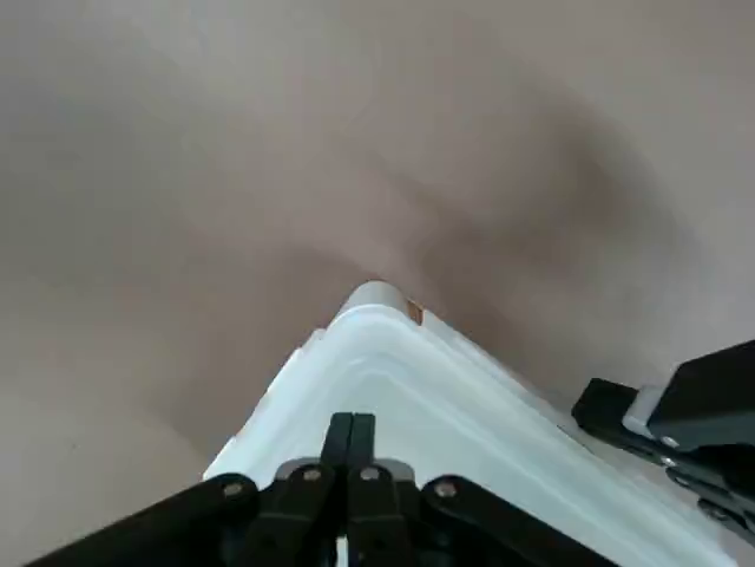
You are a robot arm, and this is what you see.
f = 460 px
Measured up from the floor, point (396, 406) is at 14 cm.
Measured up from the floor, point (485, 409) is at 13 cm.
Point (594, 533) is 13 cm above the floor.
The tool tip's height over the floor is 14 cm.
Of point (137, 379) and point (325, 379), point (137, 379) is lower.
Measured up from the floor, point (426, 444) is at 14 cm.
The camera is 28 cm above the floor.
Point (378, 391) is 14 cm above the floor.
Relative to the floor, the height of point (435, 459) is 14 cm.
